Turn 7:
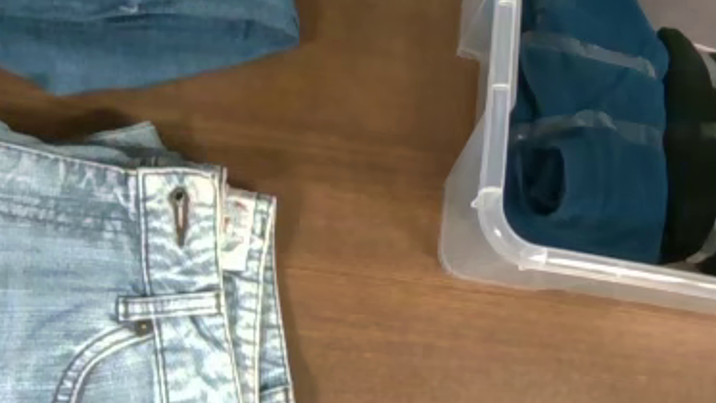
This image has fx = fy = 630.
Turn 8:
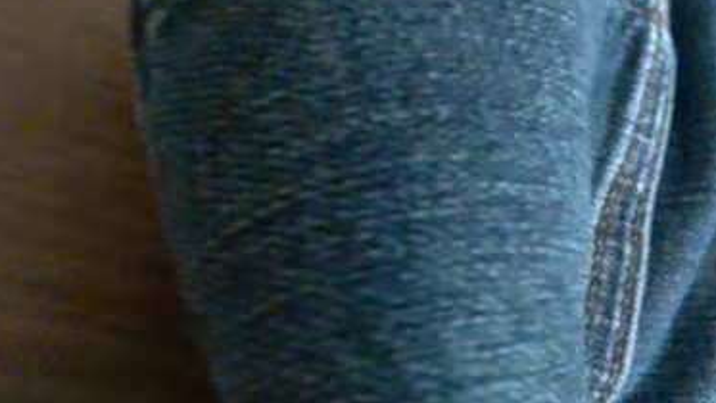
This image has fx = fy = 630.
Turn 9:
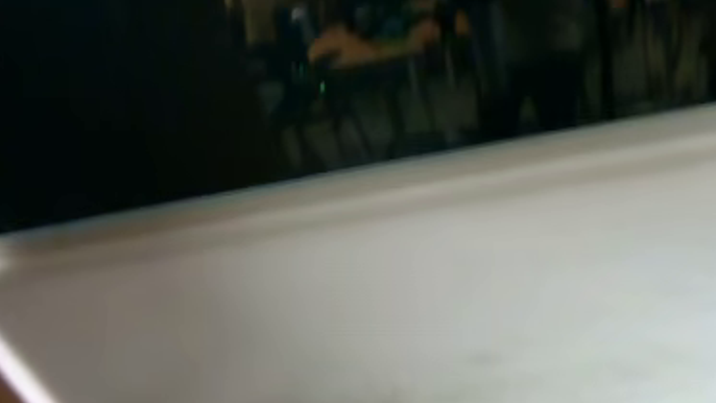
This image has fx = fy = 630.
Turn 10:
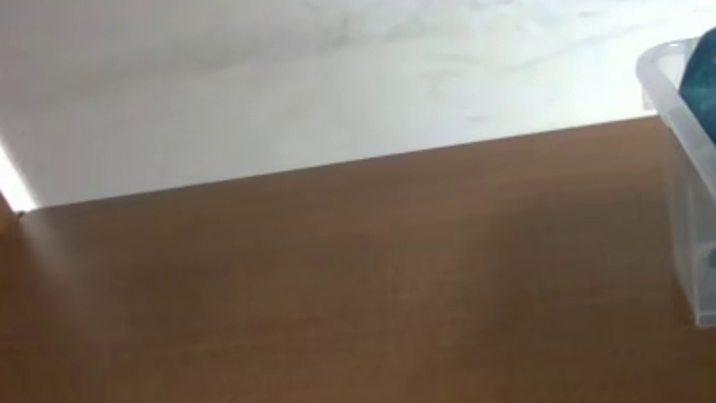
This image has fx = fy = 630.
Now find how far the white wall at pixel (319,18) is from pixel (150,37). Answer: My estimate is 16.6 cm.
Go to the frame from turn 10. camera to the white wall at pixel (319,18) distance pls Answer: 59.7 cm, roughly.
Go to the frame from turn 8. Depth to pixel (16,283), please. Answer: The camera is 10.5 cm from pixel (16,283).
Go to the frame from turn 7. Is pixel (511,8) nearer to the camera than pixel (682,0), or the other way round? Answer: Pixel (511,8), by the look of it.
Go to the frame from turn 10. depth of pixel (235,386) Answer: 38.6 cm or so.
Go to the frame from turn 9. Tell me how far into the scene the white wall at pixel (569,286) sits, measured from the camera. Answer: The depth is 58.8 cm.
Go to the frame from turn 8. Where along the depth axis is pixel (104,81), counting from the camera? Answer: It's about 12.2 cm away.
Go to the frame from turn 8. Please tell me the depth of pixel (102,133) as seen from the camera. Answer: It's roughly 11.9 cm from the lens.
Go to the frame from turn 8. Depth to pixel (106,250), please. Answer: Estimated at 11.2 cm.
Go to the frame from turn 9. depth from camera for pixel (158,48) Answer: Approximately 59.9 cm.
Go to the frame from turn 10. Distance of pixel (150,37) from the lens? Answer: Estimated at 63.7 cm.
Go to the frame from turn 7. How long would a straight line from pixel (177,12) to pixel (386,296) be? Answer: Roughly 20.9 cm in a straight line.
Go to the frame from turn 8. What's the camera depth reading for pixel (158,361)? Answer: 11.0 cm, roughly.
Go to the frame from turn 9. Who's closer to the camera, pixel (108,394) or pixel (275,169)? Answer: Pixel (275,169) is closer.
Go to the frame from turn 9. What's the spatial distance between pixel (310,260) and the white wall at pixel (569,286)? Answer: ~25.6 cm
